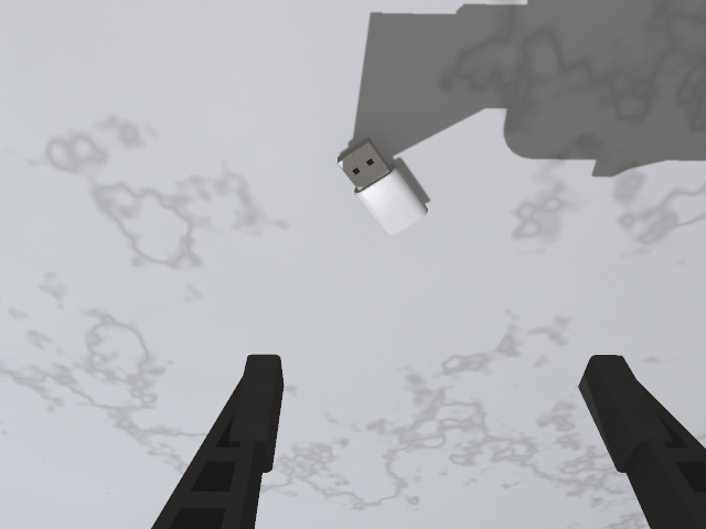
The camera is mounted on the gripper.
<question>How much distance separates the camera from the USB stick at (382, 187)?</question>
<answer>I'd estimate 6.2 in.</answer>
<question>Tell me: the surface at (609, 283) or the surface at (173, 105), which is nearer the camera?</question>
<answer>The closer one is the surface at (173, 105).</answer>
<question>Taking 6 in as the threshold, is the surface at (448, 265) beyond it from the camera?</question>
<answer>Yes.</answer>
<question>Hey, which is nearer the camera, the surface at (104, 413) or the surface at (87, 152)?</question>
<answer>That would be the surface at (87, 152).</answer>
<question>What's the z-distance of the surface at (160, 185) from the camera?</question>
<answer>Looks like 6.5 in.</answer>
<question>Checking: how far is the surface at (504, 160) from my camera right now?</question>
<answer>It's 6.3 in away.</answer>
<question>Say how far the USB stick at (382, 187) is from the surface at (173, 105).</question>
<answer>Around 2.7 in, point to point.</answer>
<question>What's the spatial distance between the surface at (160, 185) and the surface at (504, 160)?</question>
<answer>Straight line: 4.5 in.</answer>
